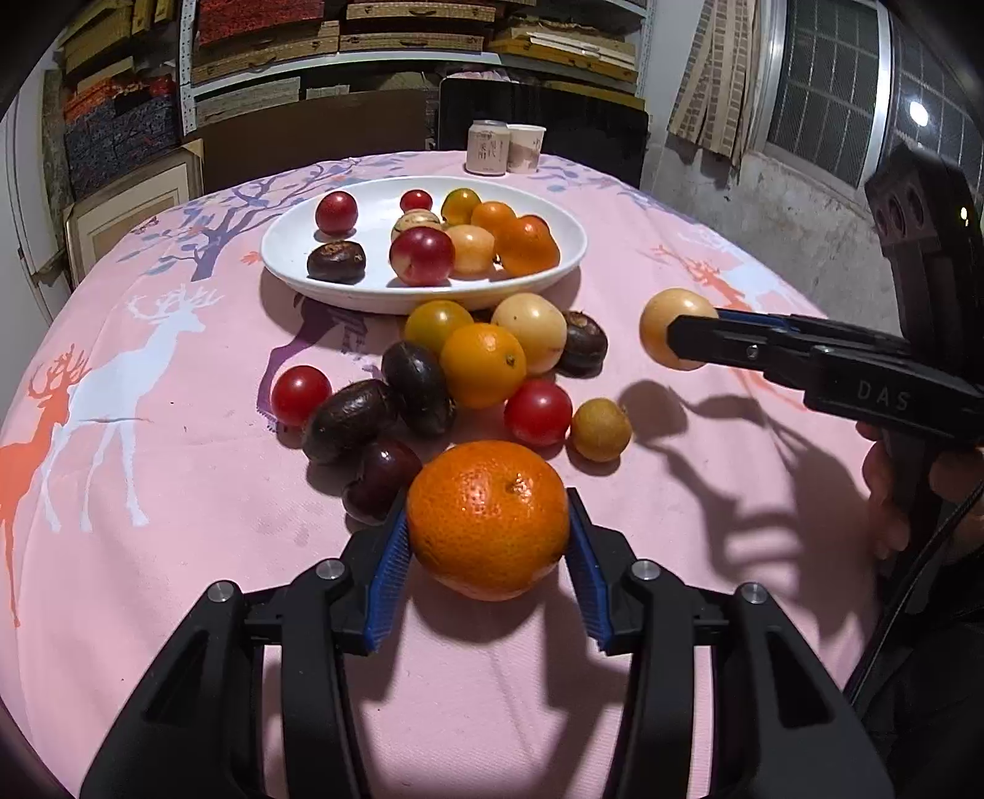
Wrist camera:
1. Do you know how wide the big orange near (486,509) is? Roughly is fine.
About 0.04 m
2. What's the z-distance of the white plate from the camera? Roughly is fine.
About 0.26 m
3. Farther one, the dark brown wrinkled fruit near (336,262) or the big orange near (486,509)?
The dark brown wrinkled fruit
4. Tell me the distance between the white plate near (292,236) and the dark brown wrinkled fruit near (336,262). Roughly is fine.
About 0.09 m
